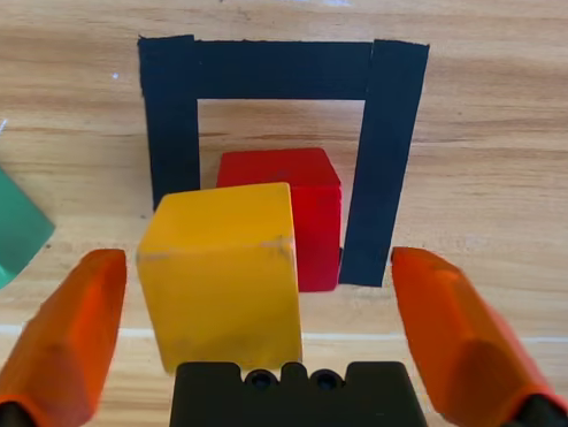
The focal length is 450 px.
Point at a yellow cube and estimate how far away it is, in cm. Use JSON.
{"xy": [216, 276], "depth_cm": 10.9}
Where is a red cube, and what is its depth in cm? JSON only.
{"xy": [319, 231], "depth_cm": 14.7}
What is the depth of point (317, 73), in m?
0.16
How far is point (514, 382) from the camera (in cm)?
8.9
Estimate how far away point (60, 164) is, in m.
0.18
